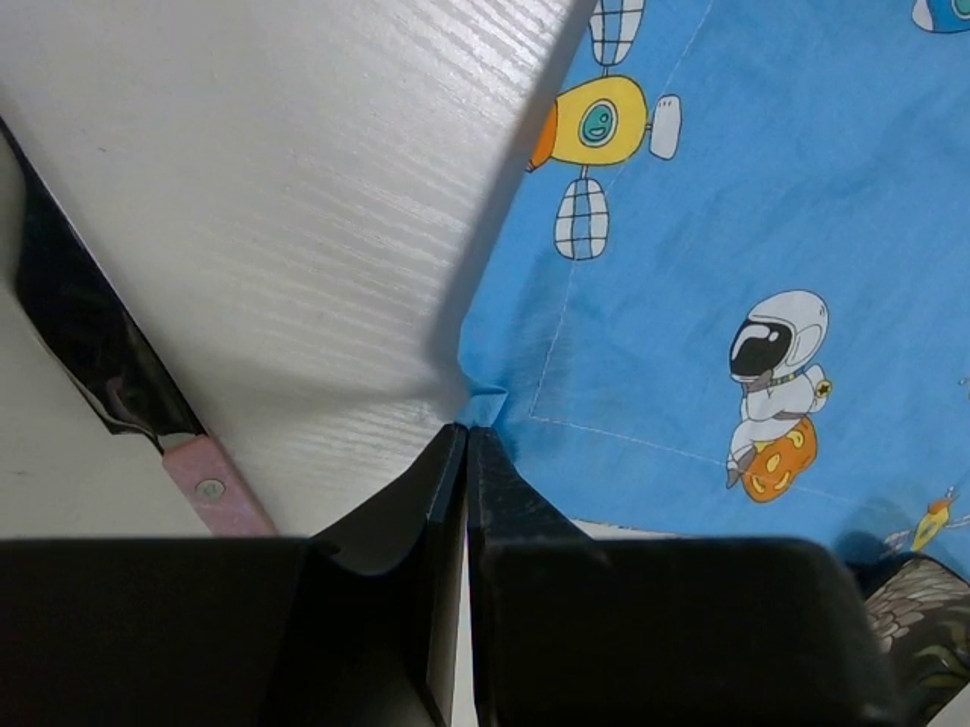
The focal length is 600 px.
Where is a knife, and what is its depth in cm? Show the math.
Location: (79, 317)
Edge pixels: (66, 373), (137, 326)
Size in the image = √((137 - 66)² + (373 - 326)²) = 85 px
True size ≈ 1.7 cm
Distance = focal length × true size / size in the image = 600 × 1.7 / 85 = 12.0 cm
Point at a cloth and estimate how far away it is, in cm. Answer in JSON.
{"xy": [716, 326], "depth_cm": 17.8}
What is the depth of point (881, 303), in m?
0.196
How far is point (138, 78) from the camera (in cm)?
10.4
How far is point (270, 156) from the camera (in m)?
0.116
